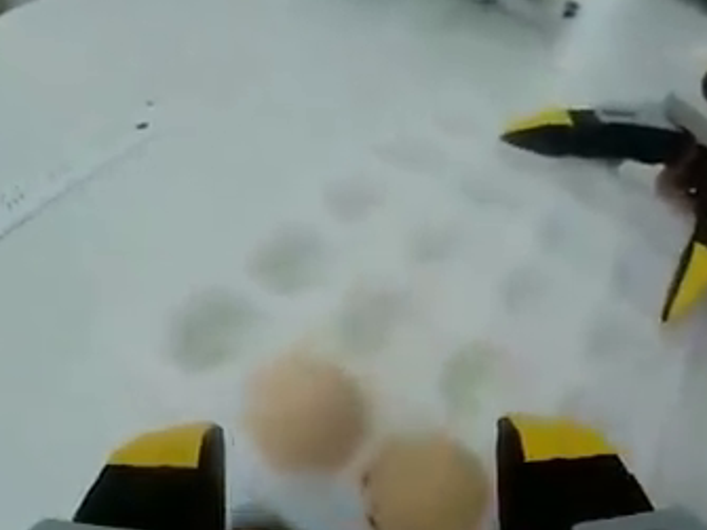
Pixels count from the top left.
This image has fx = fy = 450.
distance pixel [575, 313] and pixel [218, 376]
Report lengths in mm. about 165mm
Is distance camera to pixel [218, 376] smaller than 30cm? yes
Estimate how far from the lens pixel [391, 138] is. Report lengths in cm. about 27.3cm
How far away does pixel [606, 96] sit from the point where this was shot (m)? about 0.413m
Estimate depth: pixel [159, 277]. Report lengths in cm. about 22.7cm
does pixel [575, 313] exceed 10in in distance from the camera no
